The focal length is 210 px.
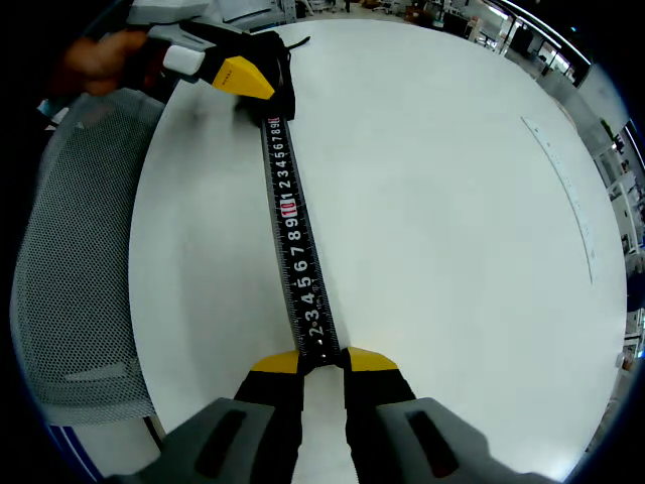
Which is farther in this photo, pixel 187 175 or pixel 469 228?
pixel 187 175

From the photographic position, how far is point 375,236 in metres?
0.144

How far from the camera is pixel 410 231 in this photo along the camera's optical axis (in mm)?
144

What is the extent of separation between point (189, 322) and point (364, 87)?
288 mm

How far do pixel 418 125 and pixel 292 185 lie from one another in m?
0.143

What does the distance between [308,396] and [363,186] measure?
6.12 inches

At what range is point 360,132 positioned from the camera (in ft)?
0.554

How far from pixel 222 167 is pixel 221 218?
0.169ft

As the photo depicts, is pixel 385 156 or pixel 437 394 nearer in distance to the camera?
pixel 437 394

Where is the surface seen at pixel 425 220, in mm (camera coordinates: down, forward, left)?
(-22, 146, -75)

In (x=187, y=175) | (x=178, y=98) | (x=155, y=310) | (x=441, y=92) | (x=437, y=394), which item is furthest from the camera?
(x=178, y=98)

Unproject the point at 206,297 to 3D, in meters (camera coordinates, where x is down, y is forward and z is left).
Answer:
(0.036, 0.136, 0.088)

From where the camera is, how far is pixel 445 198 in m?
0.150

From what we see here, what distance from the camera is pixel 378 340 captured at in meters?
0.126

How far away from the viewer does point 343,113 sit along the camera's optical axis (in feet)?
0.578

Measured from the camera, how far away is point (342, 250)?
142mm

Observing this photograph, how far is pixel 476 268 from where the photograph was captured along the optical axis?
13.5 cm
